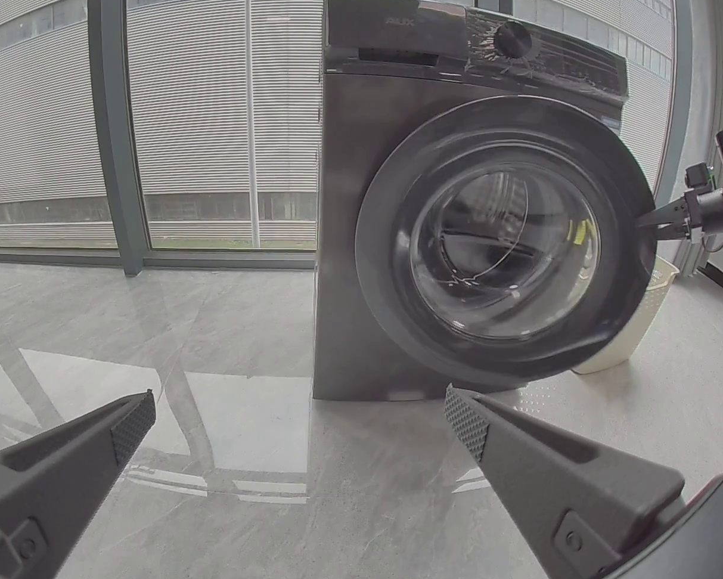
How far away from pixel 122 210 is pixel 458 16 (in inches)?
49.28

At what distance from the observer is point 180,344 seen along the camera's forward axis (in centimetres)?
83.6

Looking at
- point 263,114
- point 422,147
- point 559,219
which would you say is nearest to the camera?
point 422,147

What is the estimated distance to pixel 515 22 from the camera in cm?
35.2

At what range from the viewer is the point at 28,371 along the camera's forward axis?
1.902 ft

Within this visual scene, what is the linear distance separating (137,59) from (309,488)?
1.493m

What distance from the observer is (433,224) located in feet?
1.747

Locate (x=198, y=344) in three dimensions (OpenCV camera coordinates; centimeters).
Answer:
(-48.4, 18.2, 85.3)

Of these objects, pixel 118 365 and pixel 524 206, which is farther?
pixel 118 365

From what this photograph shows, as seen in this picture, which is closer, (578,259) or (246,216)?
(578,259)

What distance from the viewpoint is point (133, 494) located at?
18.13 inches

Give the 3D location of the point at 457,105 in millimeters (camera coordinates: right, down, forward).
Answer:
(158, -272, 422)

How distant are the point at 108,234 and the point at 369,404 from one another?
1356mm

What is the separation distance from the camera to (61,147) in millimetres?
854

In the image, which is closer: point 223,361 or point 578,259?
point 578,259

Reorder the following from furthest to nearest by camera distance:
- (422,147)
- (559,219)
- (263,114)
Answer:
1. (263,114)
2. (559,219)
3. (422,147)

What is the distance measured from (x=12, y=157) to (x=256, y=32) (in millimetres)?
1363

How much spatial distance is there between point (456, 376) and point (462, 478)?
231 mm

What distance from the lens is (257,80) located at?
929 millimetres

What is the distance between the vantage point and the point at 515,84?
1.339ft

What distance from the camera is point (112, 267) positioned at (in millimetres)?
1127

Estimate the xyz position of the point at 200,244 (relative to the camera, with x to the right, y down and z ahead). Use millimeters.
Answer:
(-715, -189, 1247)

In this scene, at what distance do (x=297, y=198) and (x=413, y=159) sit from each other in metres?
0.845
